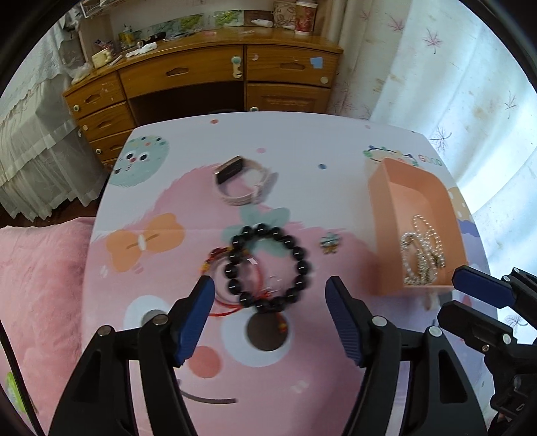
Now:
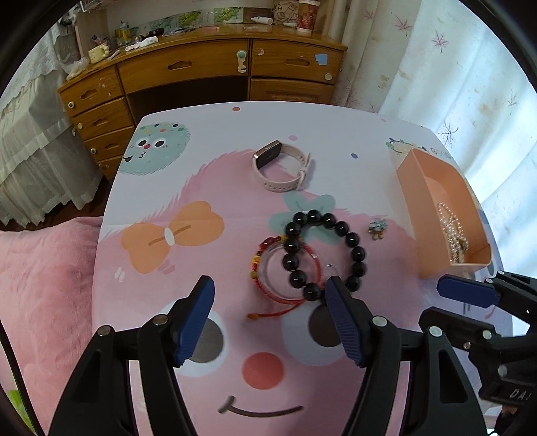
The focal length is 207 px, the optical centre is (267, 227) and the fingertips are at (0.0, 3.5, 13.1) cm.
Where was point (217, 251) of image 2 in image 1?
[176, 257]
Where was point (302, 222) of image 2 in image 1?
[247, 236]
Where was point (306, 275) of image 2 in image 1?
[242, 284]
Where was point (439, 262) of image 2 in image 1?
[395, 280]
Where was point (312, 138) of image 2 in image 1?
[282, 149]
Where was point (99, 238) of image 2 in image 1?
[90, 241]
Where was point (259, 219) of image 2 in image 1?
[215, 231]
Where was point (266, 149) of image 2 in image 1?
[227, 165]
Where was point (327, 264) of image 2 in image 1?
[270, 275]
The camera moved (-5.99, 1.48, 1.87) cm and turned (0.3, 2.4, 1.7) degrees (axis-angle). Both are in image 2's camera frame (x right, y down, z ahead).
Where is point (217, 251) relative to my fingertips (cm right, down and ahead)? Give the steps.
In image 1: (176, 257)
Lens distortion: too large to triangulate
Depth: about 18.4 cm
Right of the camera: about -4.6 cm
Down from the camera: about 2.2 cm
From the fingertips = (right, down, depth) - fingertips = (-4.6, 2.2, 18.4) - (0.0, 3.5, 13.1) = (-4.6, -1.3, 5.3) cm
Would the fingertips close on that exact spot? no
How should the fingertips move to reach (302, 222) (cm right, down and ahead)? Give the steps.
In image 1: (247, 236)
Lens distortion: small
With the camera's turn undone = (247, 236) rotated by (-0.3, -2.4, -1.7) degrees = (238, 238)
Parallax in x = 238 - 302 = -64 px
Pixels from centre = 238 - 267 = -29 px
Depth = (focal length * move right - pixels from centre * move ahead) / parallax = (207 * (-5.99) - (-29) * 1.87) / (-64) = (-1239.93 - (-54.23)) / (-64) = -1185.7 / (-64) = 18.5 cm
Right of the camera = (x - centre x) * depth / focal length = (302 - 267) * 18.5 / 207 = 3.1 cm
Down from the camera = (y - centre y) * depth / focal length = (222 - 227) * 18.5 / 207 = -0.4 cm
From the fingertips = (right, down, depth) - fingertips = (3.1, -0.4, 18.5) - (0.0, 3.5, 13.1) = (3.1, -3.9, 5.4) cm
Would the fingertips close on that exact spot? no
